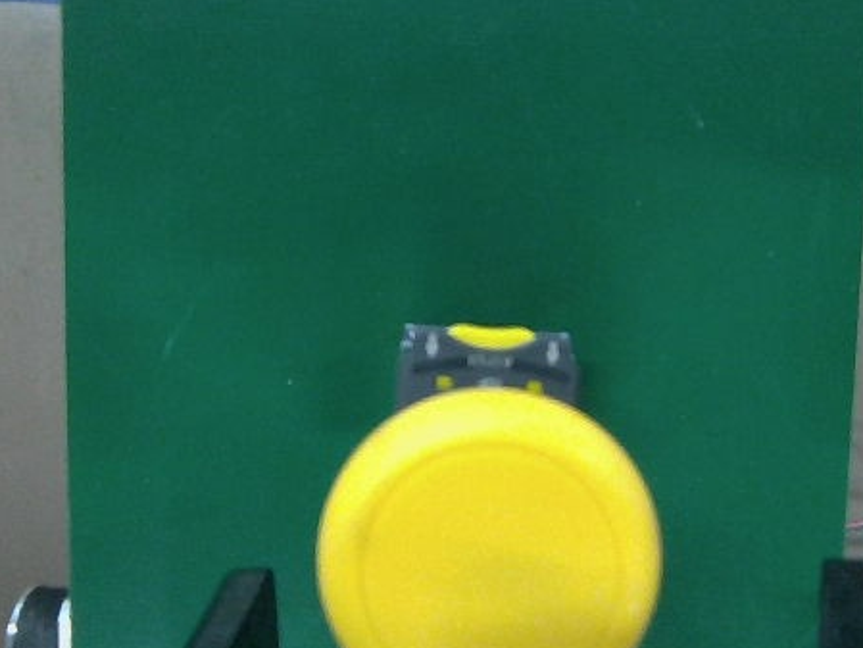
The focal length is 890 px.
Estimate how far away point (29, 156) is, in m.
0.236
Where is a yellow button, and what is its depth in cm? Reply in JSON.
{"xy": [487, 552], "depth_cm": 12.7}
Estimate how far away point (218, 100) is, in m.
0.163
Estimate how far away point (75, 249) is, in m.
0.164
